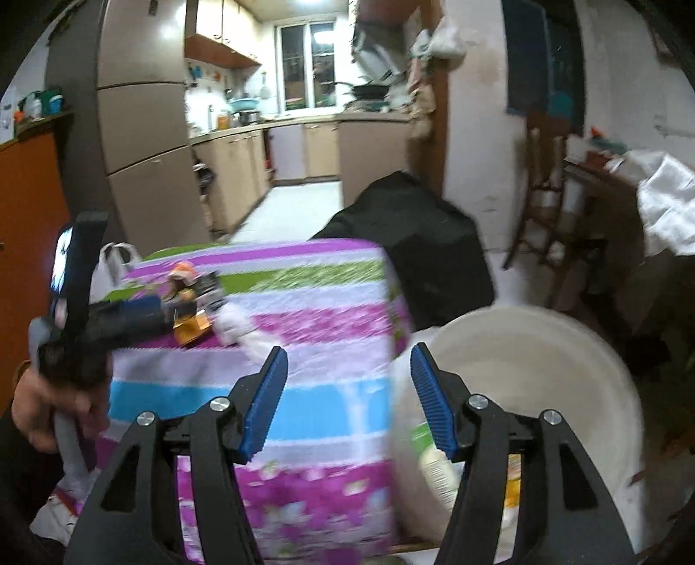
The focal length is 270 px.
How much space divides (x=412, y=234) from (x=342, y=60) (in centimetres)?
309.2

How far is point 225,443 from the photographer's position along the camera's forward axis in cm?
6.1

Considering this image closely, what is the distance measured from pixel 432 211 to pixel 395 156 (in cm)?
51.6

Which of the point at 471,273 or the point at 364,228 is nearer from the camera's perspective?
the point at 471,273

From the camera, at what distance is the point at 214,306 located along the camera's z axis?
360 millimetres

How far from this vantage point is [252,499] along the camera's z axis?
0.16 m

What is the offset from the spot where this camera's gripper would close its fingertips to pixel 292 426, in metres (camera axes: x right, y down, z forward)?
(-0.056, 0.095, 0.091)

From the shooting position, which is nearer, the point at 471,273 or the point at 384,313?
the point at 384,313

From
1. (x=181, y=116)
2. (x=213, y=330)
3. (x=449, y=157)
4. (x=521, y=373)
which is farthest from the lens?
(x=449, y=157)

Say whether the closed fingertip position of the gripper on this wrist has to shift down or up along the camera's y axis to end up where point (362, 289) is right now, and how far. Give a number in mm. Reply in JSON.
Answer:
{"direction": "up", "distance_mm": 32}

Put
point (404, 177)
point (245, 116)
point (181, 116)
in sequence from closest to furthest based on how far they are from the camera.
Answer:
point (181, 116) → point (404, 177) → point (245, 116)

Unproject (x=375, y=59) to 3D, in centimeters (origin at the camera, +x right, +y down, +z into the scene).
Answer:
(23.1, -207.8, 176.4)

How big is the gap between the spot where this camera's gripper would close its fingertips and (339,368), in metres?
0.15

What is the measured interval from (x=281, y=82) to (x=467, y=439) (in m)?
3.82

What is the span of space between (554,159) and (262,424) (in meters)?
1.66

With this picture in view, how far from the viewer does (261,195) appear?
2500 millimetres

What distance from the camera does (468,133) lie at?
1.12 metres

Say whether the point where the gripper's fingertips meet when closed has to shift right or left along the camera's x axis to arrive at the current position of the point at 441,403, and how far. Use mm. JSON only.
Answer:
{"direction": "right", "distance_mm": 30}

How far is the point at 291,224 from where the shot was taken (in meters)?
2.02

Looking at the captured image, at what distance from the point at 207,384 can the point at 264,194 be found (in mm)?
2750

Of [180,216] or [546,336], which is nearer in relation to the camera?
[546,336]

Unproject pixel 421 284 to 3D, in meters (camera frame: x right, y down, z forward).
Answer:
(0.279, -0.006, 1.012)

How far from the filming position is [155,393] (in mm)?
235

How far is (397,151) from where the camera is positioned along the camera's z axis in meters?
1.45

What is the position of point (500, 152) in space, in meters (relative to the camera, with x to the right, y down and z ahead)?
(0.833, -0.742, 1.170)

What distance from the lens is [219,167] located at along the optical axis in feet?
5.00

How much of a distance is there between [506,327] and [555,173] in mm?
1448
